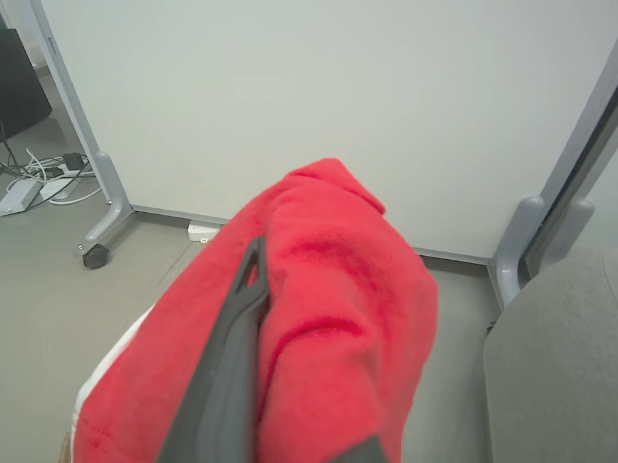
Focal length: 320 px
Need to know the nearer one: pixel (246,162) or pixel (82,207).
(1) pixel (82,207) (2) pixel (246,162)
2
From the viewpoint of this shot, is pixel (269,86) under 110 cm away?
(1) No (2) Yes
2
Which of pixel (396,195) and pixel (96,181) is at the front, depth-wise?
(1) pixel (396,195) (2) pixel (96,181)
1
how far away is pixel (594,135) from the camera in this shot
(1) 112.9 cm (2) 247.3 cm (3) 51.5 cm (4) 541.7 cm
3
